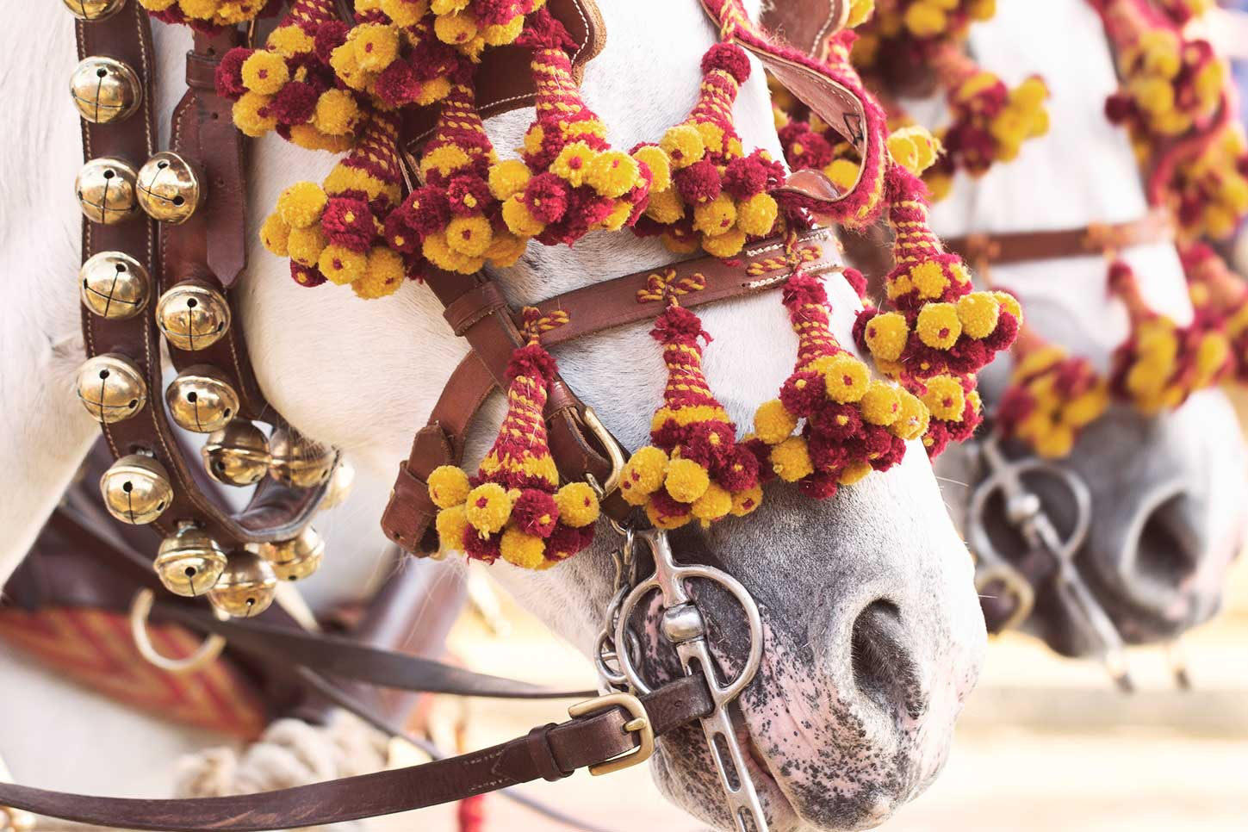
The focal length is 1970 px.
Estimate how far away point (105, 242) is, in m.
1.07
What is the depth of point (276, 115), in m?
0.98
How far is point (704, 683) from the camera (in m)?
0.97
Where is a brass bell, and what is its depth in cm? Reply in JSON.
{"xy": [192, 316], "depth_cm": 104.7}
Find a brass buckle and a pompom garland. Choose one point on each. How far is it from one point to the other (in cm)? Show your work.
Brass buckle: at (630, 728), depth ≈ 97.5 cm
Pompom garland: at (516, 479), depth ≈ 96.1 cm
Offset across the image ≈ 13.5 cm
Depth offset = 97.5 - 96.1 = 1.4 cm
Straight-line distance = √(offset across the image² + depth offset²) = √(13.5² + 1.4²) = 13.6 cm
